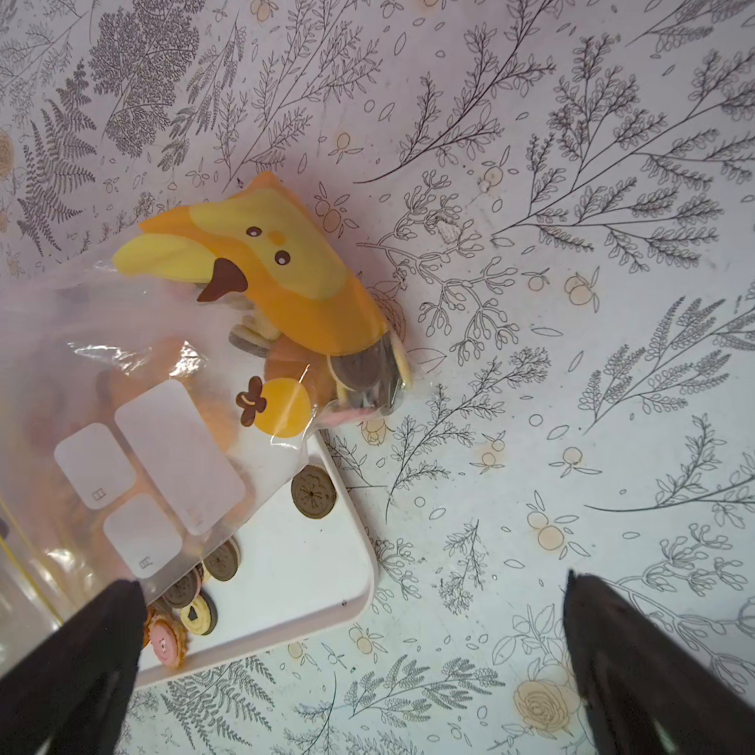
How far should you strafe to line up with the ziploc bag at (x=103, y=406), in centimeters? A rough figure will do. 10 cm left
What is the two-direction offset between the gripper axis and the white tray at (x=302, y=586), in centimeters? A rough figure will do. 4 cm left, then 17 cm down
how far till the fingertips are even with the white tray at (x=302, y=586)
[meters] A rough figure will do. 0.14 m
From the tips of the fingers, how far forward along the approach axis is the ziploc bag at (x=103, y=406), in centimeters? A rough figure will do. 8 cm
